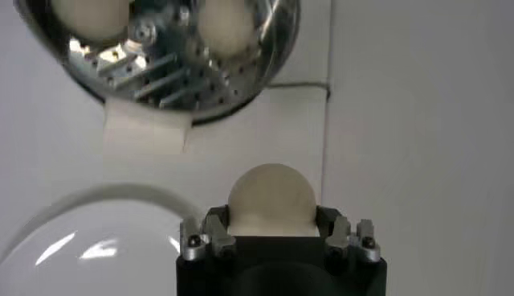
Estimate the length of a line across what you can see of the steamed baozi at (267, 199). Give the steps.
Real span ≈ 7.4 cm
Edge pixels: (228, 199), (315, 199)
Span in pixels = 315 - 228 = 87 px
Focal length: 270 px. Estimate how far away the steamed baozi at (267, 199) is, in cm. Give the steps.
Distance = focal length · real span / span in pixels = 270 · 7.4 / 87 = 23.0 cm
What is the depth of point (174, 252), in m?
0.442
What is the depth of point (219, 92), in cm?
35.6
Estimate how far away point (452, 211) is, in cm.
65.6
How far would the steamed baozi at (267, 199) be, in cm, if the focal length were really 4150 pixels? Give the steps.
Distance = focal length · real span / span in pixels = 4150 · 7.4 / 87 = 353.0 cm
